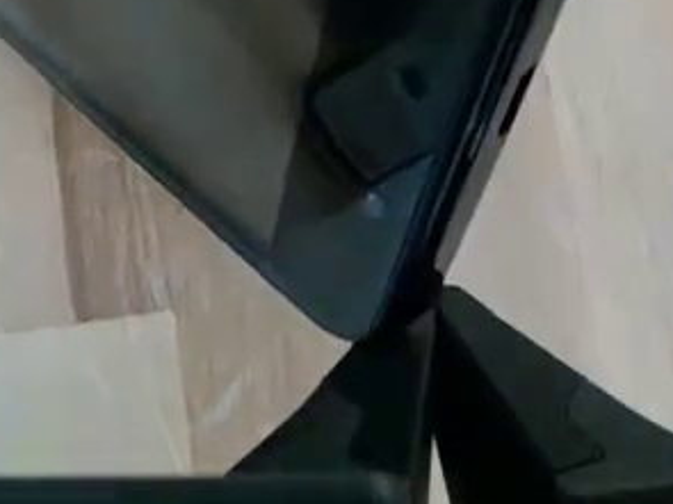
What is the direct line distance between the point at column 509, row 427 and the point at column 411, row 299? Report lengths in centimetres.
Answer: 2.7 centimetres
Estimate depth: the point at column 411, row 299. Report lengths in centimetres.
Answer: 9.3 centimetres
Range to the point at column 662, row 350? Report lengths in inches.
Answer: 7.2 inches
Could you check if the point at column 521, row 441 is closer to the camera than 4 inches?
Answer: yes
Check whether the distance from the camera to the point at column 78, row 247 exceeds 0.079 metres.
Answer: yes
